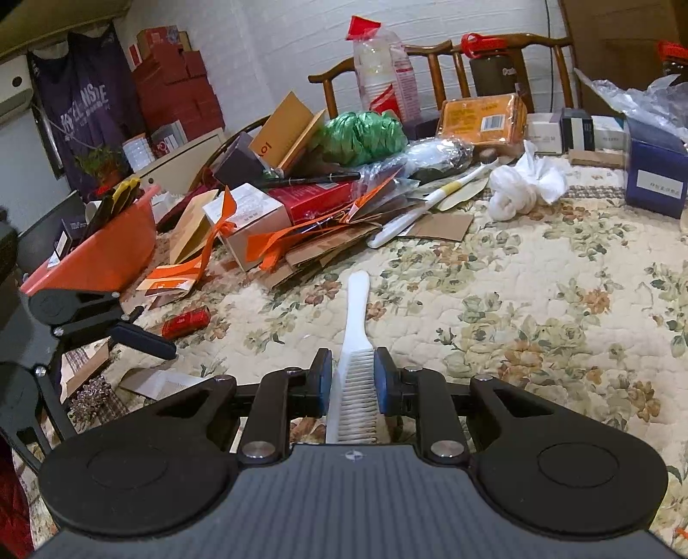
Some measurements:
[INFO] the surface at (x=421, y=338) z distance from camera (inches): 7.0
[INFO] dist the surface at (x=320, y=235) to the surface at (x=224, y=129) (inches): 66.0
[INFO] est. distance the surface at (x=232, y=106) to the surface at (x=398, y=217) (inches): 66.8
